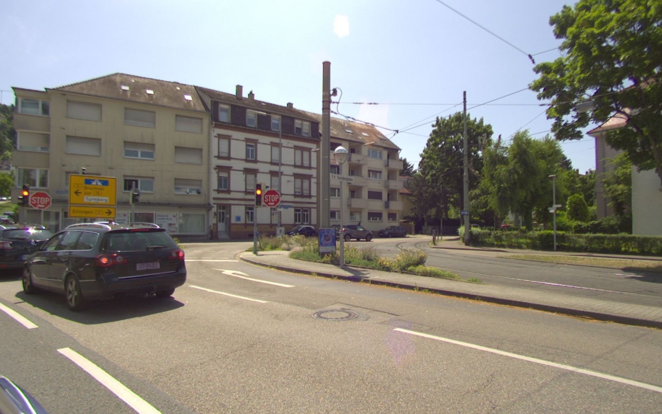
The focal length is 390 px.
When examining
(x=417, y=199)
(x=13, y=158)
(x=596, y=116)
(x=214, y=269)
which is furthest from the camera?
(x=417, y=199)

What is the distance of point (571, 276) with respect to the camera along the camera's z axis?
12251 mm

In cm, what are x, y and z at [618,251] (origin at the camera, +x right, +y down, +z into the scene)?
(1614, 242, 2147)

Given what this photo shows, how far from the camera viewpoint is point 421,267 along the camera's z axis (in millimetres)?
10601

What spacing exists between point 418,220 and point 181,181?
3988cm

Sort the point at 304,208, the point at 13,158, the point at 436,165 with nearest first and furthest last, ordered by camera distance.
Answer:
the point at 13,158 < the point at 436,165 < the point at 304,208

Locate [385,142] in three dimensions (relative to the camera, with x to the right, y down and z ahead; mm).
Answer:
(7802, -9042, 56104)

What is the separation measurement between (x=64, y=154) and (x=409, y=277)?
34.1m

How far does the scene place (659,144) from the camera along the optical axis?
14.7 meters

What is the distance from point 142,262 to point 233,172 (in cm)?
3436

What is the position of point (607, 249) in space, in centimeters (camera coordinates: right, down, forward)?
(1576, 235, 2182)

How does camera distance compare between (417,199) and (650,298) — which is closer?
(650,298)

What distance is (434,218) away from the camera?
72.0m

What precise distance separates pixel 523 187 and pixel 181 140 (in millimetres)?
30312

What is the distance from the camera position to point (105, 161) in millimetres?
34561

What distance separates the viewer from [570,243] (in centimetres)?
2331

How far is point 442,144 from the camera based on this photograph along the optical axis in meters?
44.0

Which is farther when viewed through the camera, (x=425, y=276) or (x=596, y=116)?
(x=596, y=116)

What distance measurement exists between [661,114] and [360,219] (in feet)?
125

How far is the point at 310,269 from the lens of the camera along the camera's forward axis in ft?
39.5

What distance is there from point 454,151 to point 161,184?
29.2 m

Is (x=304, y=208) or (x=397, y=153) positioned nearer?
(x=304, y=208)

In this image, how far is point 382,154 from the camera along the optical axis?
2104 inches
